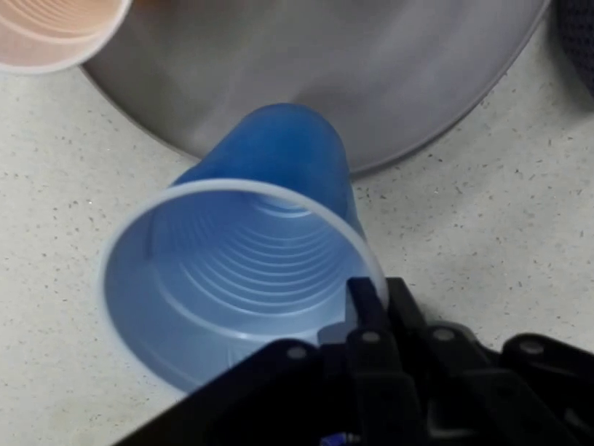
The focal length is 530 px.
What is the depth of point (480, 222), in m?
0.33
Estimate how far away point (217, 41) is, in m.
0.29
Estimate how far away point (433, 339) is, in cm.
12.3
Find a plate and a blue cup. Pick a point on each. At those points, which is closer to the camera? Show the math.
Plate: at (421, 65), depth ~ 28.6 cm
Blue cup: at (246, 247), depth ~ 23.3 cm
Compare the depths: 23.3 < 28.6
Closer to the camera: blue cup
